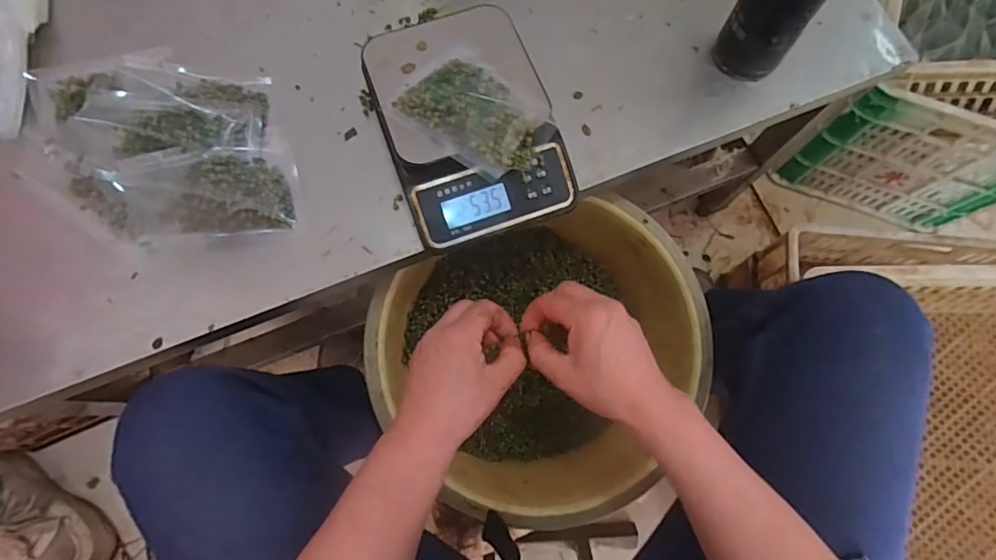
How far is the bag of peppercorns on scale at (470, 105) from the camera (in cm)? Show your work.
Edges: (415, 75), (538, 163)
Actual size ≈ 13.1 cm
Size in pixels = √((538 − 415)² + (163 − 75)²) = 151 px
Focal length ≈ 510 px
Depth = focal length × actual size ÷ size in pixels = 510 × 13.1 ÷ 151 = 44.2 cm
